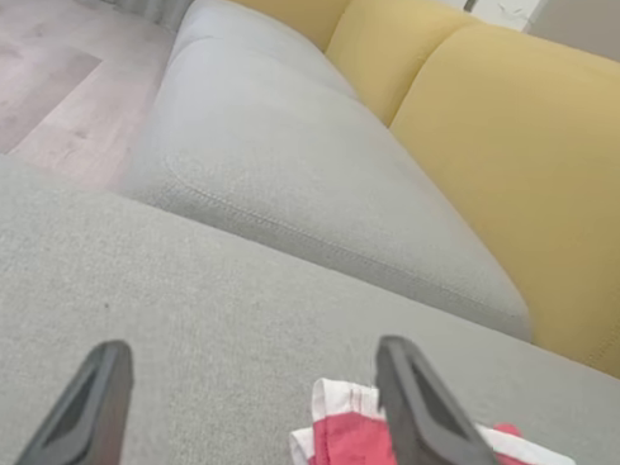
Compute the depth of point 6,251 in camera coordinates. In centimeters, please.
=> 34.8 centimeters.
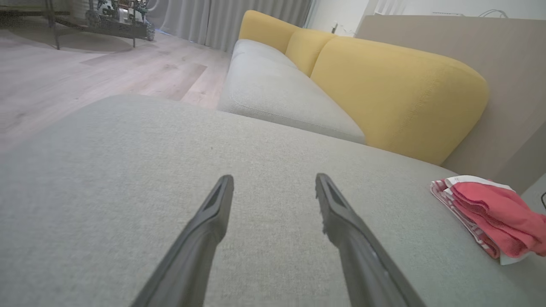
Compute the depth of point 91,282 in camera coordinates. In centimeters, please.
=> 15.1 centimeters.
